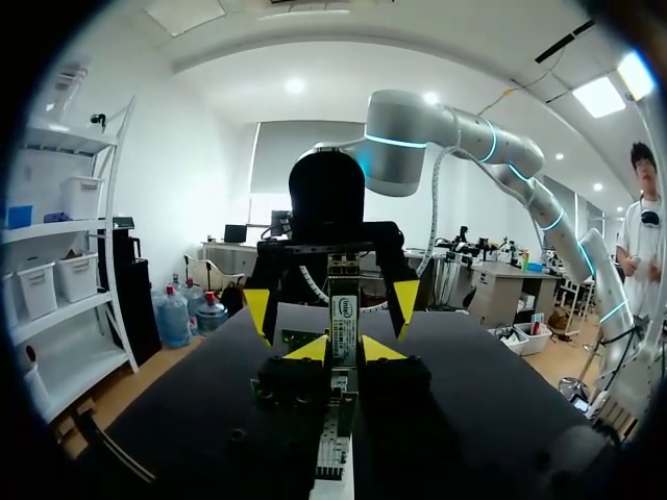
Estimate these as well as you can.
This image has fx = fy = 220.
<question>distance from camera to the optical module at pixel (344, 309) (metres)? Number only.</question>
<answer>0.096</answer>
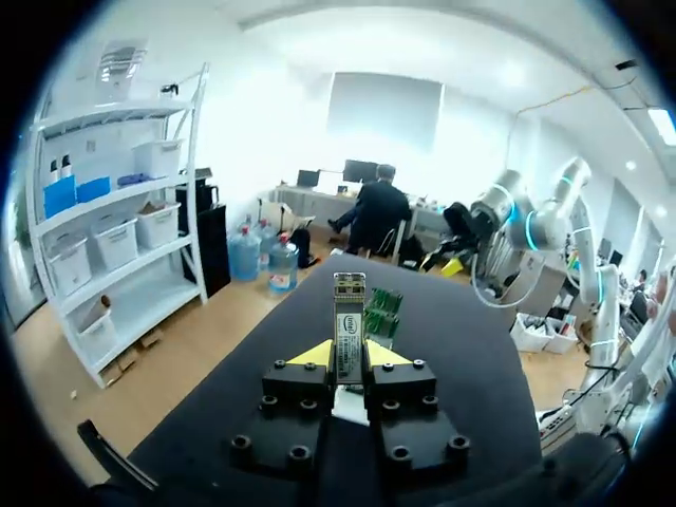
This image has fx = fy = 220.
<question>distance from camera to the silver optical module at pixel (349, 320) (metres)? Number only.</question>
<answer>0.102</answer>
